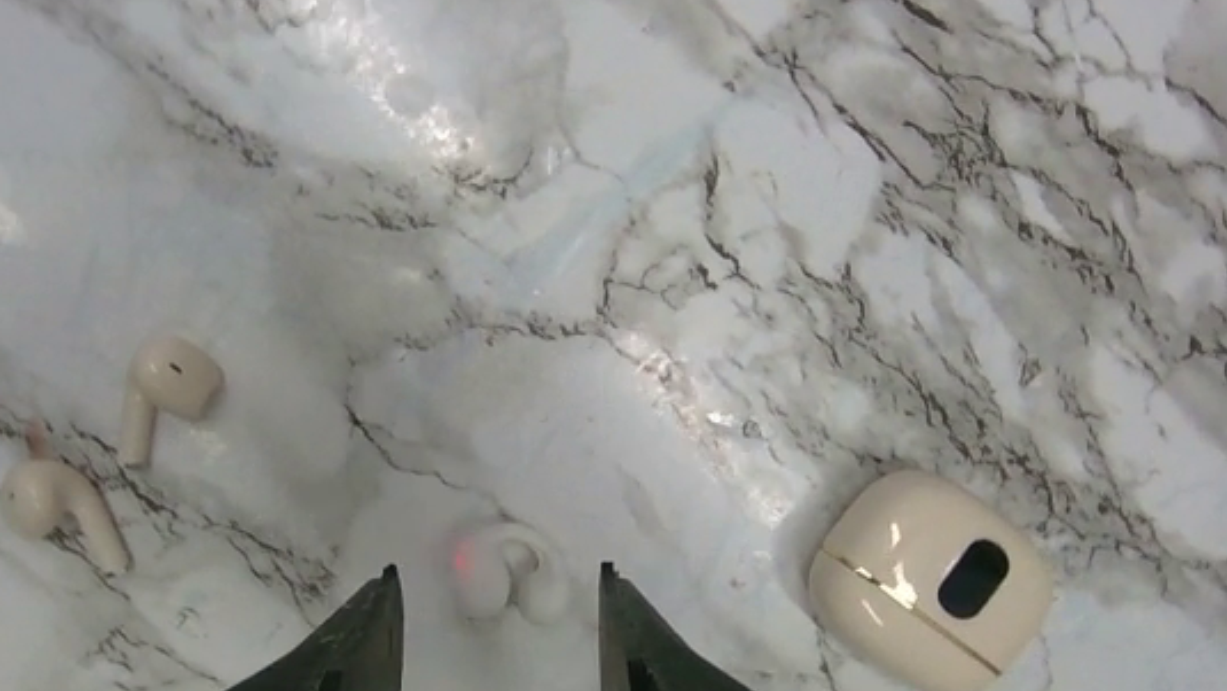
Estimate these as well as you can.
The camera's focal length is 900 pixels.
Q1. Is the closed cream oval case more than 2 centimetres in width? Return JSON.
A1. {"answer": true}

